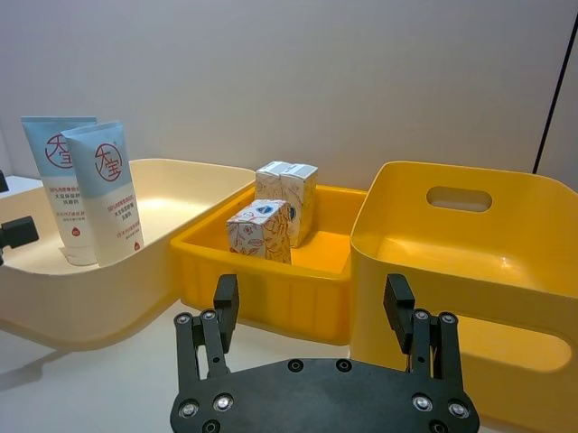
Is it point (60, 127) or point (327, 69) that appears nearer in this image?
point (60, 127)

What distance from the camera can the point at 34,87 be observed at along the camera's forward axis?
0.67 metres

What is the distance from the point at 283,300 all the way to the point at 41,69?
0.65 meters

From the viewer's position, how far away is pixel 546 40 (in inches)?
15.17

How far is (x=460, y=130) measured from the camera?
1.465ft

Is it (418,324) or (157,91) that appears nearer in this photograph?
(418,324)

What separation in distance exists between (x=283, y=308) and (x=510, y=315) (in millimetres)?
183

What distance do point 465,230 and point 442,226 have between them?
0.094 ft

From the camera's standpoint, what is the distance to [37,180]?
29.48 inches

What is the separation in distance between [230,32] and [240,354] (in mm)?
434

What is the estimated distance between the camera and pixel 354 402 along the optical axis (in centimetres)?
10.7

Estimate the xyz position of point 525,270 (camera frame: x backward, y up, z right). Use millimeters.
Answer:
(-438, -67, 292)

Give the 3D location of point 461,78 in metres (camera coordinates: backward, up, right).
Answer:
(-0.426, 0.167, 0.206)

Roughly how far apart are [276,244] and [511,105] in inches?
12.91

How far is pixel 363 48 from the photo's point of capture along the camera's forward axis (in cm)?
45.2

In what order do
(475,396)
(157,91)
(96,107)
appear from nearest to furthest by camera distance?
(475,396), (157,91), (96,107)

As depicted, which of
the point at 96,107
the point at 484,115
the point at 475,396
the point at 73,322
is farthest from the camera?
the point at 96,107

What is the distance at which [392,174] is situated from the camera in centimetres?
47.6

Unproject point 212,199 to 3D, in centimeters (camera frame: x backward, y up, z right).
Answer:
(-60.7, 2.8, -13.3)

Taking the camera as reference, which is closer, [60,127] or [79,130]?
[79,130]

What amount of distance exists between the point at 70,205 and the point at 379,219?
379mm

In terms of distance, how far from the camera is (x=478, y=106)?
0.43m

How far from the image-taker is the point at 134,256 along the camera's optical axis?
30.6 centimetres
